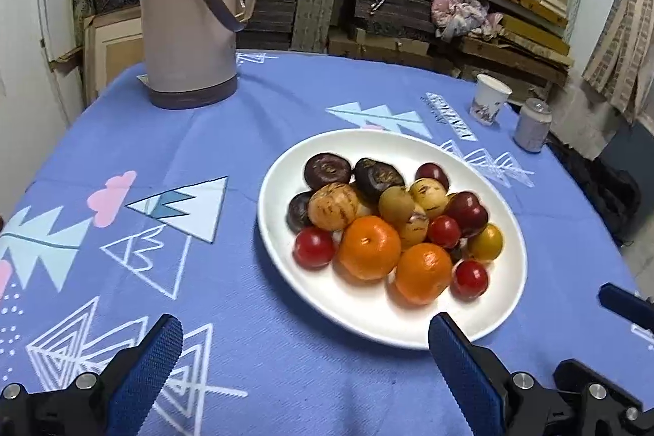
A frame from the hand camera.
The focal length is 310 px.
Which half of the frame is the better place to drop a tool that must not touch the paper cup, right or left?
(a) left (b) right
(a) left
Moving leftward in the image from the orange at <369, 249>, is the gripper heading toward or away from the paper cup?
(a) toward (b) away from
(b) away from
